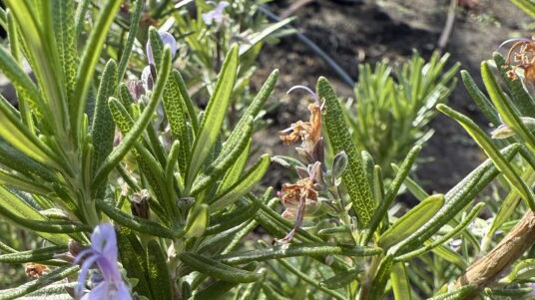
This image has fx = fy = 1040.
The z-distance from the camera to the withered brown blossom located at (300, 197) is 18.0 centimeters.
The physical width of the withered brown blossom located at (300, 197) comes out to 0.7 centimeters.
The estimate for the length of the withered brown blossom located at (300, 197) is 1.5 centimeters.
